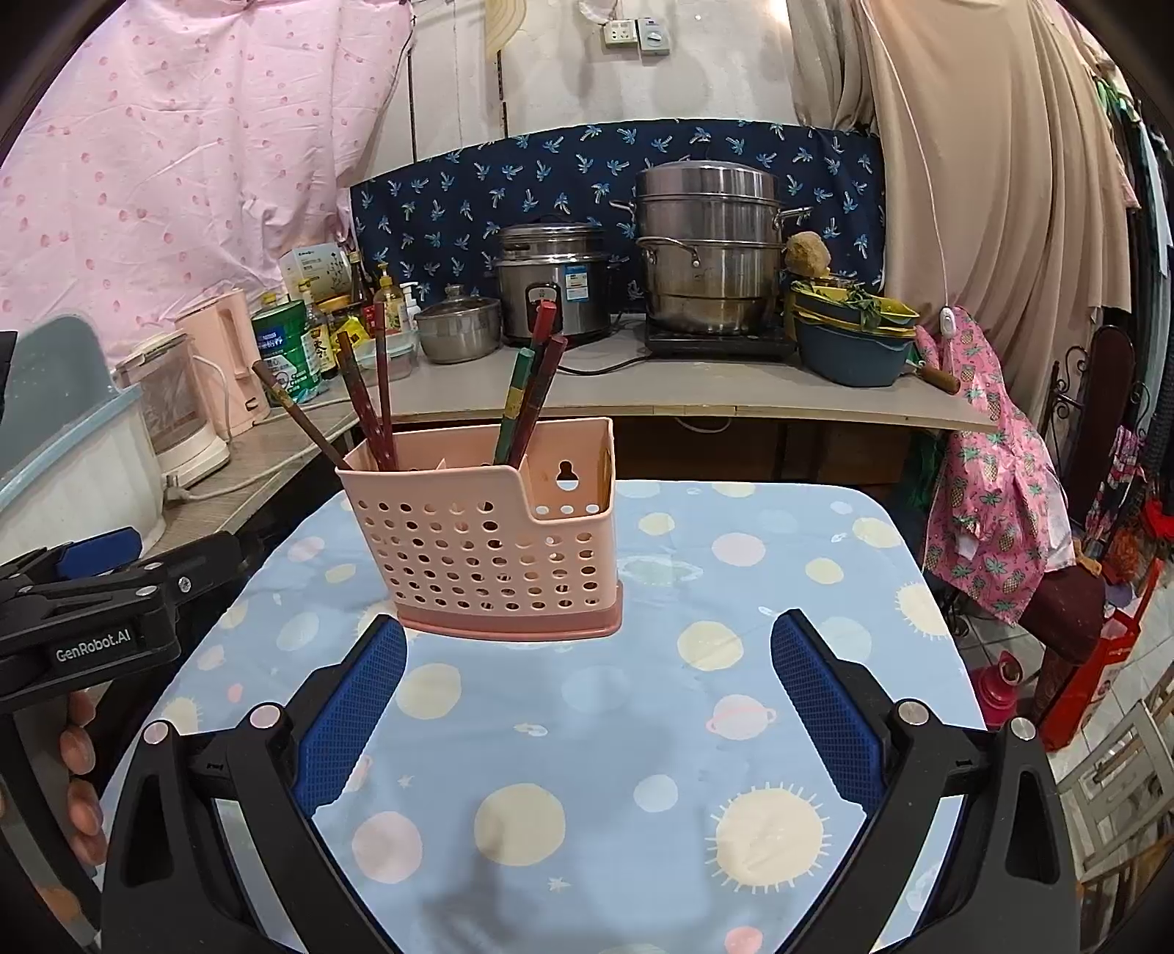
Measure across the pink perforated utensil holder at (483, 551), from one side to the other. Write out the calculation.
Actual span ≈ 16.0 cm
Edge pixels: (473, 426), (486, 639)
Span in the image = √((486 − 473)² + (639 − 426)²) = 213 px
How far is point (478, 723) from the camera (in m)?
0.265
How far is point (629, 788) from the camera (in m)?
0.221
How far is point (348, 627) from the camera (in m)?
0.342
